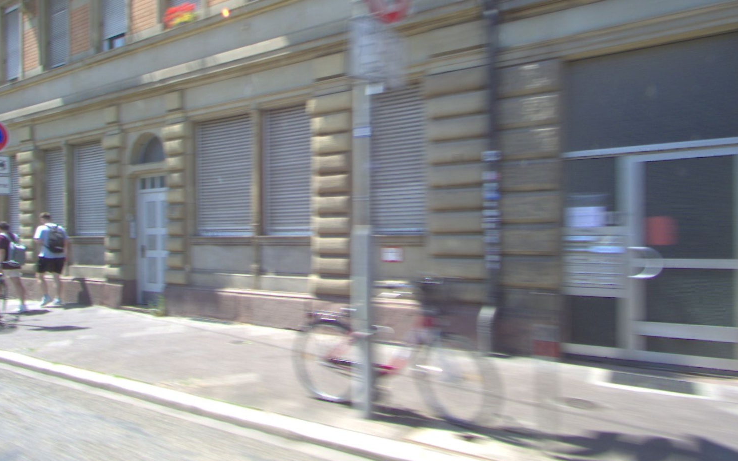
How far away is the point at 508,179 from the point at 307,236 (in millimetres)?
3181

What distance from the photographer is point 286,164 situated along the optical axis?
25.7ft

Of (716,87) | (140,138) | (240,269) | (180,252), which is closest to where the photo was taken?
(716,87)

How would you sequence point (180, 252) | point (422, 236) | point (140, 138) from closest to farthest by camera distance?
point (422, 236), point (180, 252), point (140, 138)

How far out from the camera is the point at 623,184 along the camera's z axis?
5.51 m

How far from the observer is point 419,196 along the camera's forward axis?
6.76 metres

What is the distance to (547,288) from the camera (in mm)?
5706

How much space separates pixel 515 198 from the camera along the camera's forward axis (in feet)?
19.3

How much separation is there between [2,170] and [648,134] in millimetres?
9739

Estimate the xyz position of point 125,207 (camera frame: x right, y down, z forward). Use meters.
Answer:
(-4.85, -0.43, 9.51)

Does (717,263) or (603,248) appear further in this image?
(603,248)

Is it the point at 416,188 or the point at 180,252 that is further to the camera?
the point at 180,252

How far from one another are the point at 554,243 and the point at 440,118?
2.03 meters

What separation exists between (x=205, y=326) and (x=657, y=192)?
637 centimetres

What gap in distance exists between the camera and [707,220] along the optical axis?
5192 mm

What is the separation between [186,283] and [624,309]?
6.74 m

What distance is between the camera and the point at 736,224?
509 cm

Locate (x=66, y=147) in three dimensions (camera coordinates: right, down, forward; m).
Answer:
(-6.70, -1.77, 10.53)

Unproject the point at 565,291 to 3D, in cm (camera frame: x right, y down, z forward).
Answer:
(227, 68, 584)

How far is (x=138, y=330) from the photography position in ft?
24.4

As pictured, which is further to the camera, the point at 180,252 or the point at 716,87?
the point at 180,252

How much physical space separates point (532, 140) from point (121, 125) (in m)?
7.80

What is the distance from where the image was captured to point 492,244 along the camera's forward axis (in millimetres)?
5896
